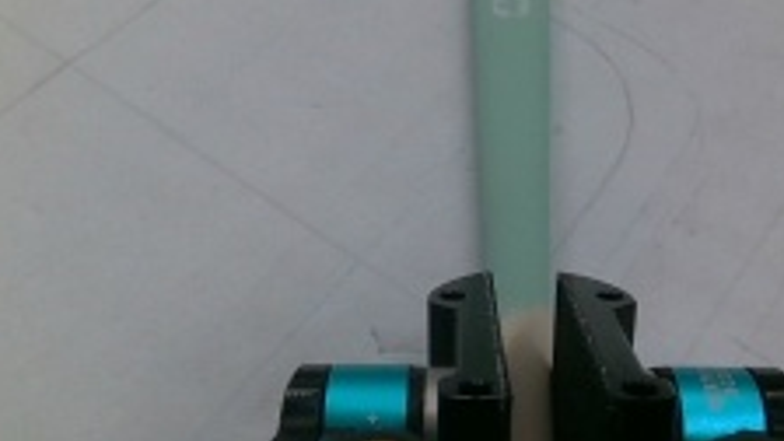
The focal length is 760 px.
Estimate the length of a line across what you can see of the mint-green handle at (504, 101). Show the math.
Actual span ≈ 1.2 cm
Edges: (477, 101), (547, 101)
Span in pixels = 547 - 477 = 70 px
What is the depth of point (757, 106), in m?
0.14
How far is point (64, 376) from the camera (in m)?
0.12
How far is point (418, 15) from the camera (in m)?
0.15
